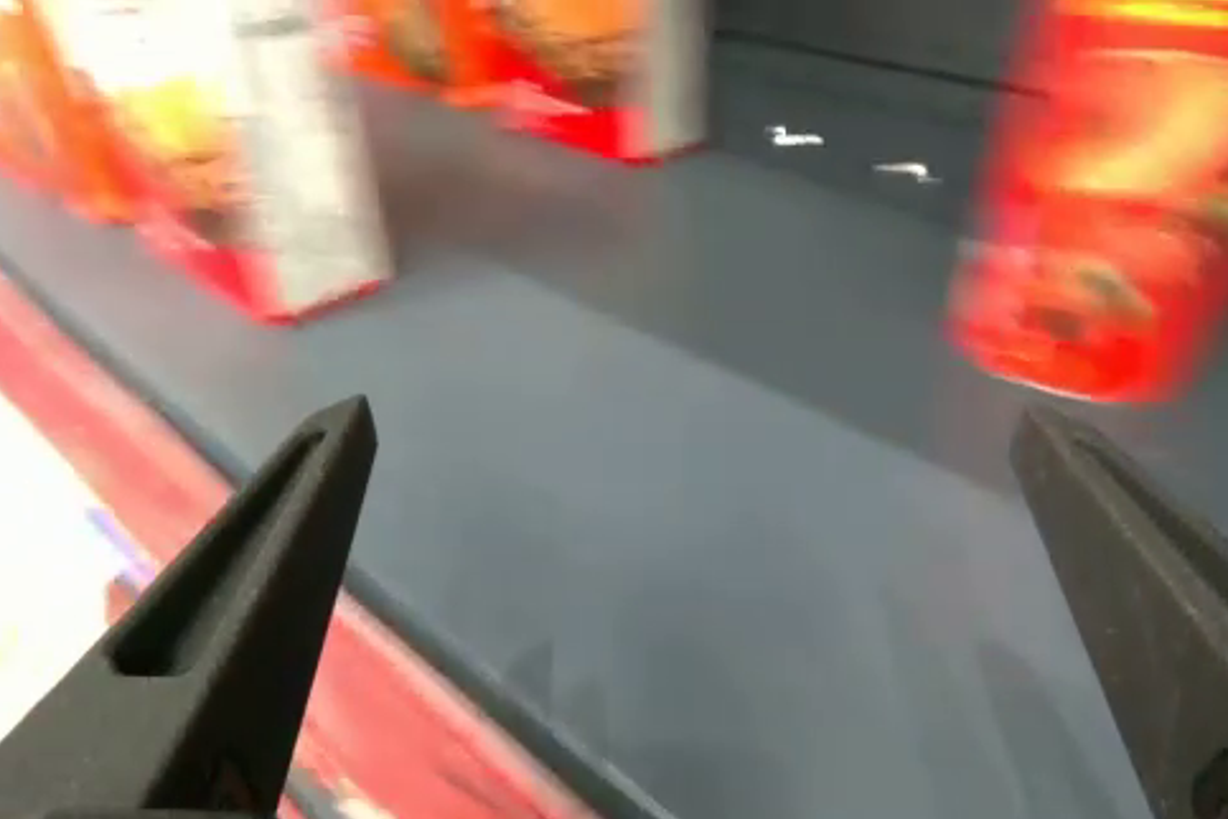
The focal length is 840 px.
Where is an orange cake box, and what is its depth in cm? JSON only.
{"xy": [596, 57], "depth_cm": 40.9}
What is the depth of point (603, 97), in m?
0.419
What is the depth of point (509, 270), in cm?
34.5
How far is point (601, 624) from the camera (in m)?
0.215
